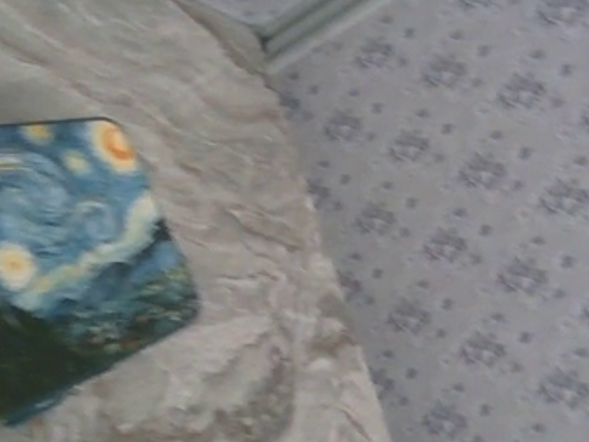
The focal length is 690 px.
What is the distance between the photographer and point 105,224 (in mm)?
364

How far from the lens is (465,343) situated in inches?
28.09

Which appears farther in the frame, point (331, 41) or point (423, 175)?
point (331, 41)

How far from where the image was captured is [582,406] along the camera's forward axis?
65.0 centimetres

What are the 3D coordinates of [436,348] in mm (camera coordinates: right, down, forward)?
(152, 137, 731)

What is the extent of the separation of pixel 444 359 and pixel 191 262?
0.330m

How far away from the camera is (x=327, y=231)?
80.8 cm

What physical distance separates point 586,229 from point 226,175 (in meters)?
0.347

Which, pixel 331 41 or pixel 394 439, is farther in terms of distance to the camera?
pixel 331 41

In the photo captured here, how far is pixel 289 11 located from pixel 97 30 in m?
0.310

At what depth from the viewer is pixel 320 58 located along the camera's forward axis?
825 millimetres

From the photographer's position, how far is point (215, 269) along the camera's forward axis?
1.815ft

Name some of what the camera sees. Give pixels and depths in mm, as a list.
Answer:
- box [7,273]: 303 mm

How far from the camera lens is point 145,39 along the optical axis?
0.602m

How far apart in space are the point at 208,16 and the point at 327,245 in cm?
26.4

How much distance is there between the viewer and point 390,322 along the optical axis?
2.493 ft

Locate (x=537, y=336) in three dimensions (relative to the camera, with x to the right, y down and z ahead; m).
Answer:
(0.242, 0.115, 0.676)

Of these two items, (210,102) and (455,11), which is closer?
(210,102)
